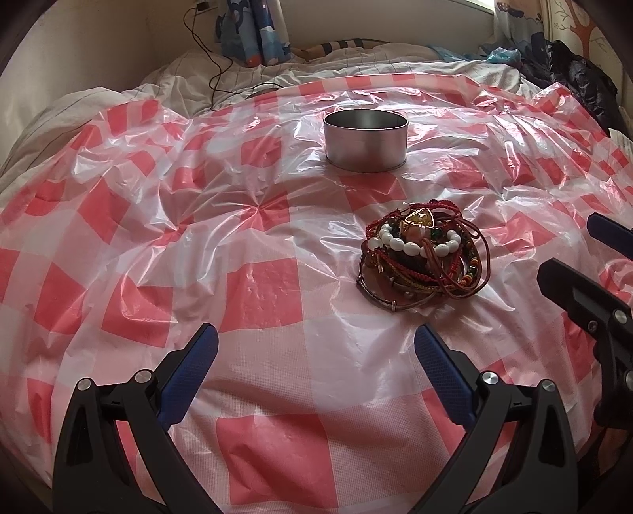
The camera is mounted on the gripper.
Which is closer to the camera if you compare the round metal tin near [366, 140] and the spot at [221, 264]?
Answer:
The spot at [221, 264]
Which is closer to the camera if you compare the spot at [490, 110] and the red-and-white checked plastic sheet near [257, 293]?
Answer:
The red-and-white checked plastic sheet near [257, 293]
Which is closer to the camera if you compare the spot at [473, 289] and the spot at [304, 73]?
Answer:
The spot at [473, 289]
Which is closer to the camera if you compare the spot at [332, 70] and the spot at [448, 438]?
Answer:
The spot at [448, 438]
